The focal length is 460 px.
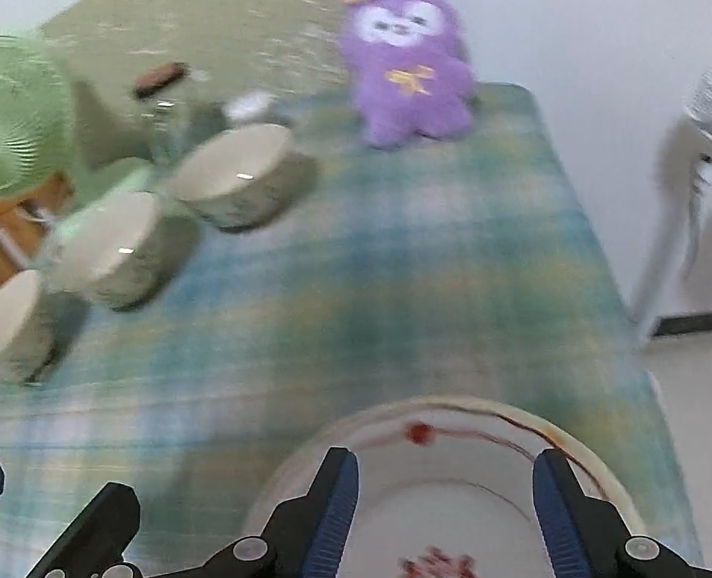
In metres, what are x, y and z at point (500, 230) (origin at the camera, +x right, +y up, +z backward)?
(0.119, 0.051, -0.370)

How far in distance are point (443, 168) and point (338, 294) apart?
0.588ft

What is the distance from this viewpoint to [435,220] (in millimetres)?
394

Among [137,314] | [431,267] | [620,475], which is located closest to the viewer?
[620,475]

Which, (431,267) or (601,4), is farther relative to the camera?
(601,4)

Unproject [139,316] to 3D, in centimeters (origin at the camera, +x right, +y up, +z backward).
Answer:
(-20.8, -2.0, -40.6)

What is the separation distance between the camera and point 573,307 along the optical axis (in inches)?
11.93

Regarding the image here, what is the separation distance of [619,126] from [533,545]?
64.0 centimetres

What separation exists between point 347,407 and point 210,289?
0.184 metres

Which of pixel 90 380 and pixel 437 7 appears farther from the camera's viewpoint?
pixel 437 7

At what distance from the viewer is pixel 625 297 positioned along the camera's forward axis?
893 millimetres

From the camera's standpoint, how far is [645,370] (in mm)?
257

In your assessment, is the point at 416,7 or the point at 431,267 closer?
the point at 431,267

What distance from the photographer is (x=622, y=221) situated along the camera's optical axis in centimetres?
73.2

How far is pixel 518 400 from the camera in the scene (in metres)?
0.266

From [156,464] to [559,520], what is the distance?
29.8cm

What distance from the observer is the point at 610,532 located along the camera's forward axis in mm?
70

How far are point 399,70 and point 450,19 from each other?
0.094 m

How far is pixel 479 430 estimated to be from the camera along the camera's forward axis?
20.8 centimetres

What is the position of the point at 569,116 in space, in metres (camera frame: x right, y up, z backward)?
(0.301, 0.264, -0.595)

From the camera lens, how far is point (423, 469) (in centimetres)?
21.6

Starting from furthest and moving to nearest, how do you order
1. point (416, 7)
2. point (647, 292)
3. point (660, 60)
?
point (647, 292) → point (660, 60) → point (416, 7)

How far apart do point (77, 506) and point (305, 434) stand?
20.8 cm
